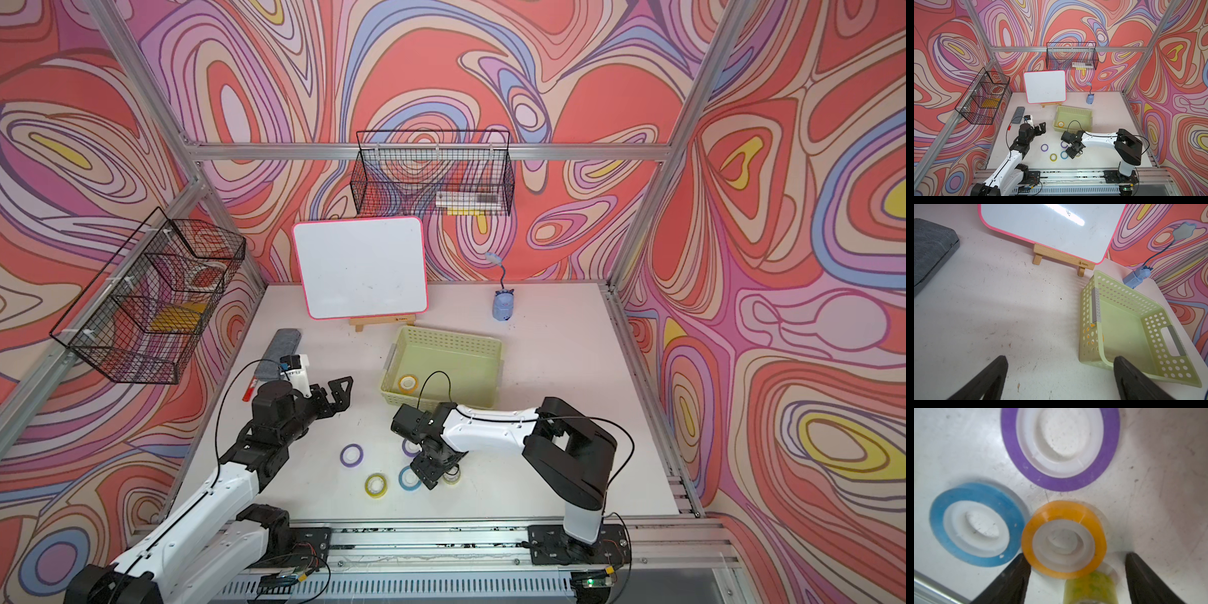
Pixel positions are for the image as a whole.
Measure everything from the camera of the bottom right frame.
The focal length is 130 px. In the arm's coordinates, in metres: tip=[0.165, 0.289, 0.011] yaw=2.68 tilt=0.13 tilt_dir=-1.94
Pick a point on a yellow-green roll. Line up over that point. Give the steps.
Yellow-green roll: at (1089, 587)
Spot straight below the gripper: (1081, 561)
Offset right in the image ≈ 0.006 m
Offset up in the image ≈ -0.012 m
Image right, in the arm's axes = (cos(yaw), sin(yaw)) = (cos(2.68), sin(2.68)) = (-0.895, 0.445)
Image up, in the arm's axes = (-sin(yaw), cos(yaw)) = (-0.445, -0.895)
Move = offset right * image right + offset up * image up = 0.006 * (-0.895, 0.445) + (-0.012) * (-0.445, -0.895) = (0.000, 0.013) m
New position = tip + move = (0.165, 0.289) + (0.000, 0.013) = (0.165, 0.302) m
Distance to move = sqrt(0.000^2 + 0.013^2) = 0.013 m
Lined up before moving (within 0.02 m)? 0.013 < 0.02, so yes
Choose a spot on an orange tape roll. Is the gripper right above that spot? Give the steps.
Orange tape roll: at (1063, 539)
Spot straight below the gripper: (1081, 561)
Offset right in the image ≈ -0.012 m
Offset up in the image ≈ 0.014 m
Image right, in the arm's axes = (cos(yaw), sin(yaw)) = (cos(2.68), sin(2.68)) = (-0.895, 0.445)
Image up, in the arm's axes = (-sin(yaw), cos(yaw)) = (-0.445, -0.895)
Move = offset right * image right + offset up * image up = -0.012 * (-0.895, 0.445) + 0.014 * (-0.445, -0.895) = (0.005, -0.018) m
New position = tip + move = (0.165, 0.289) + (0.005, -0.018) = (0.170, 0.271) m
Distance to move = sqrt(0.005^2 + (-0.018)^2) = 0.019 m
Lined up (within 0.02 m)? 0.019 < 0.02, so yes
